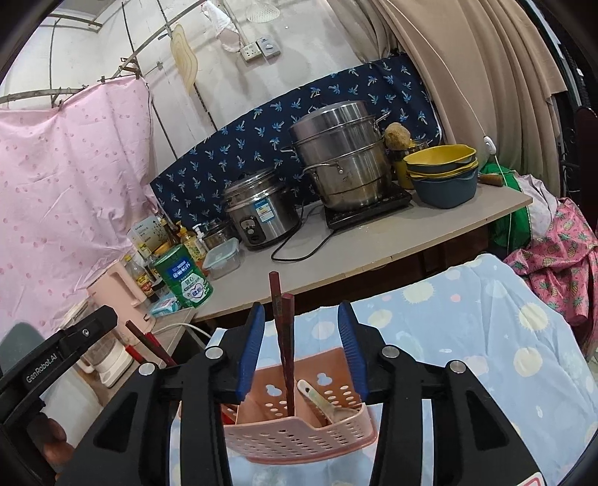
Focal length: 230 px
Q: how far away is the light blue patterned cloth near (486, 337) from the camera in this shot
No need to be exact.
A: 10 in.
Q: Camera distance of the pale spoon near (325, 406)? No need to be exact.
A: 9 in.
Q: From this vantage point, how far off is point (411, 243)? No need to be exact.
A: 20 in.
Q: What's the depth to point (466, 373)? No need to be exact.
A: 2 in.
Q: Am I right that point (265, 187) is closer to the camera than point (225, 415), or not?
A: Nope.
Q: What's the range from the camera to point (160, 420)? No need to be exact.
A: 2 in.
Q: So how far away from us is point (332, 318) in this picture? No need to be exact.
A: 17 in.
